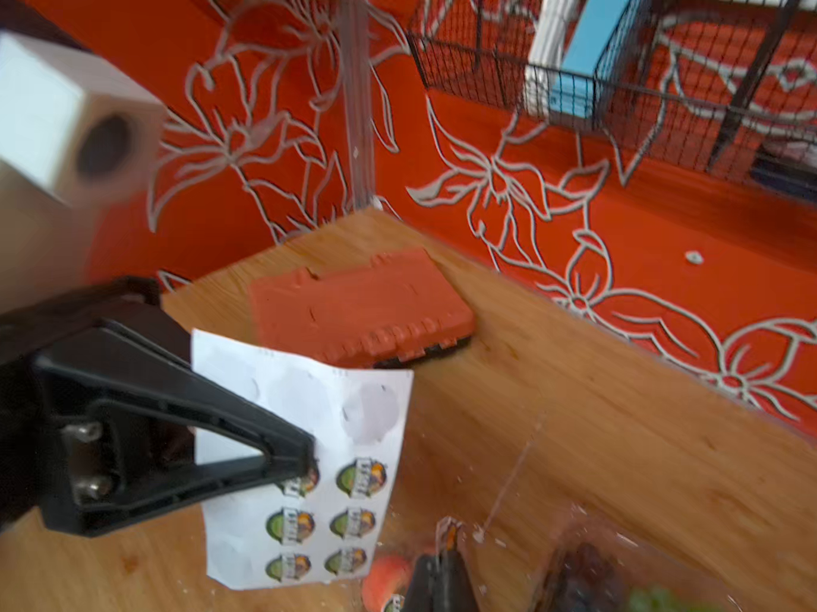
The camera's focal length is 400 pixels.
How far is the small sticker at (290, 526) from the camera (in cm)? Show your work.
Actual span ≈ 1.9 cm
Edge pixels: (266, 526), (314, 526)
Span in pixels = 314 − 266 = 48 px
Distance from the camera = focal length × actual span ÷ span in pixels = 400 × 1.9 ÷ 48 = 15.8 cm
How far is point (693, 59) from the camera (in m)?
0.425
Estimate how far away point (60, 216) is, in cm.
13.1
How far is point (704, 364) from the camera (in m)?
0.584
